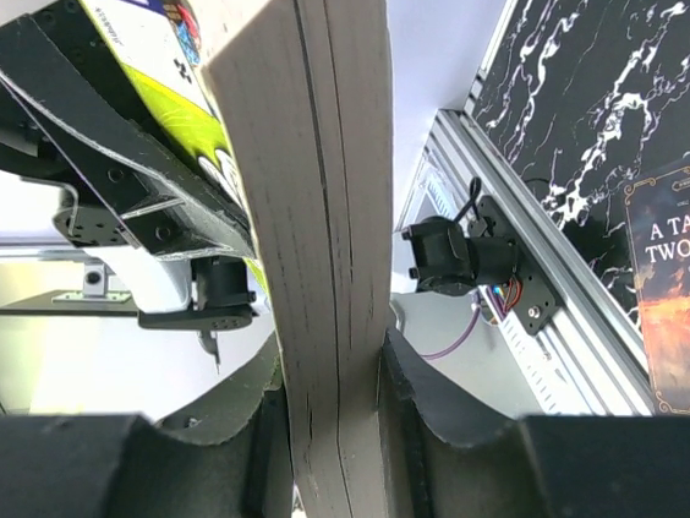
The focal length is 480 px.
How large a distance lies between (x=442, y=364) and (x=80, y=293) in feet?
2.181

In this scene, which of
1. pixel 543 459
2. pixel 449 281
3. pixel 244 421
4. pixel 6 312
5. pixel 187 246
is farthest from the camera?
pixel 6 312

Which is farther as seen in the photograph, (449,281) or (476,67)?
(476,67)

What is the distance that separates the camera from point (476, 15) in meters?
0.689

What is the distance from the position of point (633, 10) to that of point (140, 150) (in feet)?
1.585

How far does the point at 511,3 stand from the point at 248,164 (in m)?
0.667

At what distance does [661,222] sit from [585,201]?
0.110 m

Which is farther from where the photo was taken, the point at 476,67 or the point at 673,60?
the point at 476,67

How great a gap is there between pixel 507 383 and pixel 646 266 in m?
0.280

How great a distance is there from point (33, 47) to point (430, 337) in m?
0.763

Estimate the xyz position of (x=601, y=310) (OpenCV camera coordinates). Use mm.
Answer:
(263, 53, 488)

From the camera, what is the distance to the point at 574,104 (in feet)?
1.691

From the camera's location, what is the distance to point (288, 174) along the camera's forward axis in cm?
7.9

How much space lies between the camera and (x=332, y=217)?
0.089m

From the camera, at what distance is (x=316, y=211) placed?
8.6 cm

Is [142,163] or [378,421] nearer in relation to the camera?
[378,421]

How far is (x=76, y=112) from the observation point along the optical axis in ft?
0.534

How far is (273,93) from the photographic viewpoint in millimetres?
70

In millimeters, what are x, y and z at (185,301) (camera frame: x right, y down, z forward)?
(-169, 45, 506)

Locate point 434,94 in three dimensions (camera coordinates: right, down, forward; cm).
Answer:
(14.7, -26.8, 78.0)

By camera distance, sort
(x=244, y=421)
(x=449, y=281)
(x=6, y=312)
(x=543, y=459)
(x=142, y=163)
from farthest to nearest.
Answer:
(x=6, y=312) > (x=449, y=281) > (x=142, y=163) > (x=244, y=421) > (x=543, y=459)

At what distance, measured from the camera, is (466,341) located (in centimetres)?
73.1

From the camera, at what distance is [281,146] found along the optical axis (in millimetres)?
75
